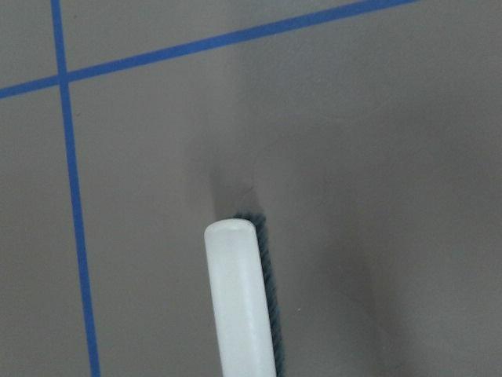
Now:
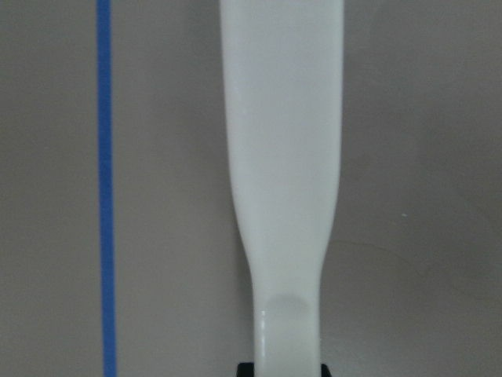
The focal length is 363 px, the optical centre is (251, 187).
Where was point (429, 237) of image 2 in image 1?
[305, 320]
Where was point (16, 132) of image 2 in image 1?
[10, 272]
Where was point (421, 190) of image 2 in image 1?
[292, 285]
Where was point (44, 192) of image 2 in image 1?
[33, 313]
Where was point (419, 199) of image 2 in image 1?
[292, 291]
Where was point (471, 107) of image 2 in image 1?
[315, 219]
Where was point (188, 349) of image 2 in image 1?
out of view
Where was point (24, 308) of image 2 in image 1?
out of view
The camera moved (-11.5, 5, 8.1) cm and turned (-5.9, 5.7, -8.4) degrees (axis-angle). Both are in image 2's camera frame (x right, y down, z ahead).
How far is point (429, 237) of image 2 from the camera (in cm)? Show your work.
In image 1: (305, 320)
Lens distortion: small
With the camera's turn undone = (305, 320) rotated by (5.9, -5.7, 8.4) degrees = (251, 282)
Disparity in x = 251 - 429 = -178 px
Pixels from centre = 251 - 251 = 0 px
Depth = (focal length * move right - pixels from centre * move ahead) / disparity = (363 * (-11.5) - 0 * 8.1) / (-178) = (-4174.5 - 0) / (-178) = -4174.5 / (-178) = 23.5 cm
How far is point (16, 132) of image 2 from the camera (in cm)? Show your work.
In image 1: (10, 272)
Lens distortion: small
With the camera's turn undone = (10, 272) rotated by (5.9, -5.7, 8.4) degrees = (-50, 198)
Disparity in x = -50 - 16 = -66 px
Pixels from centre = -50 - 251 = -301 px
Depth = (focal length * move right - pixels from centre * move ahead) / disparity = (363 * (-11.5) - (-301) * 8.1) / (-66) = (-4174.5 - (-2438.1)) / (-66) = -1736.4 / (-66) = 26.3 cm
